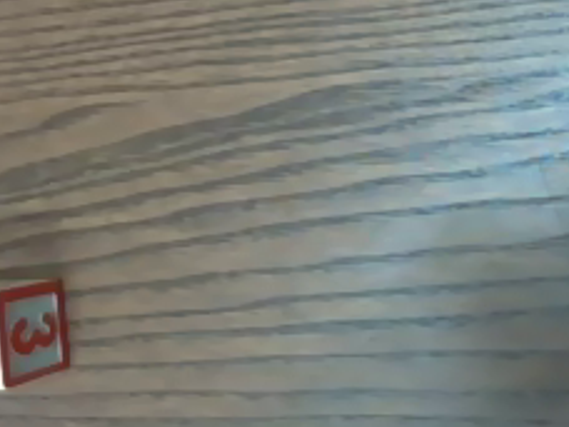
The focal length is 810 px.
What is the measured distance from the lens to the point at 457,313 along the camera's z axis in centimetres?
21.7

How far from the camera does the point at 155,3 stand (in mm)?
251

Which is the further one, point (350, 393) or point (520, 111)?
point (350, 393)

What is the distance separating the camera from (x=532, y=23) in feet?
0.672

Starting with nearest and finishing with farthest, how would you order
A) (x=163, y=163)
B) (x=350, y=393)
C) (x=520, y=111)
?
(x=520, y=111)
(x=350, y=393)
(x=163, y=163)

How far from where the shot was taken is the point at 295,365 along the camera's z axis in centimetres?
23.8

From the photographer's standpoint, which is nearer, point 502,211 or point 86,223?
point 502,211

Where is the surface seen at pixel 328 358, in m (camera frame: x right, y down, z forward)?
(0.013, 0.042, 0.234)

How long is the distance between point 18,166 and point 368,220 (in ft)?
0.400

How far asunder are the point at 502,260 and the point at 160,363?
4.40 inches

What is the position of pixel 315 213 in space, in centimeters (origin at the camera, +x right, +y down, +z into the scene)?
(0.9, 0.0, 23.3)

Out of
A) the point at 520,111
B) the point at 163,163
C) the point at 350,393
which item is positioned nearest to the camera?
the point at 520,111

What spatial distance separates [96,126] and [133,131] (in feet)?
0.046

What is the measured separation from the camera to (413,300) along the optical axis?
8.75 inches

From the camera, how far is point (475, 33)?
0.211 m

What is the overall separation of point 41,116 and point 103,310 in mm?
66

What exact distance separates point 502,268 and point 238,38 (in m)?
0.101

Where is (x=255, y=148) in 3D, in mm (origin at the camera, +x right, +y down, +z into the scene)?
(-8, -19, 239)

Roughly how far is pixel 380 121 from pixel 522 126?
0.128ft

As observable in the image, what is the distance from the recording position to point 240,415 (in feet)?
0.809

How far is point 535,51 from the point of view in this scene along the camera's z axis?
205 millimetres

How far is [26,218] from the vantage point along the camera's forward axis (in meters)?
0.276

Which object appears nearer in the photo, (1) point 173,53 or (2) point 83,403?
(1) point 173,53
